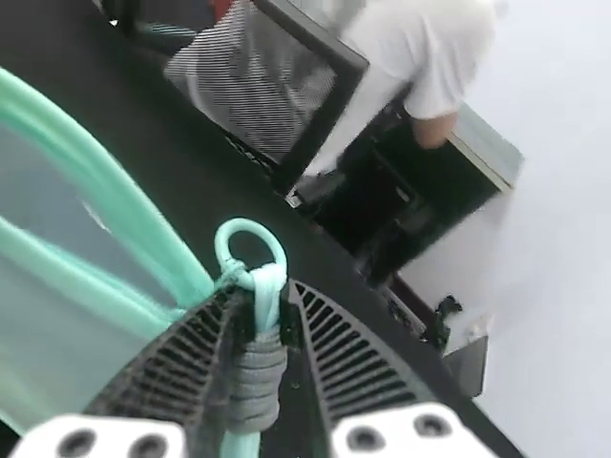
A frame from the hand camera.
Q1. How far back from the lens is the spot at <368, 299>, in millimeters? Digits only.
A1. 518

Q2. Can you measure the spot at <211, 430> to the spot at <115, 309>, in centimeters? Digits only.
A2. 7.6

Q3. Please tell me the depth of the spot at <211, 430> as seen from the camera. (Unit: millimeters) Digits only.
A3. 86

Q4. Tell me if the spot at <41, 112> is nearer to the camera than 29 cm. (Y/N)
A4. Y

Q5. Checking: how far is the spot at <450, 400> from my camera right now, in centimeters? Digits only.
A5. 48.3

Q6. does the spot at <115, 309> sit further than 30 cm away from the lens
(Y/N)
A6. N

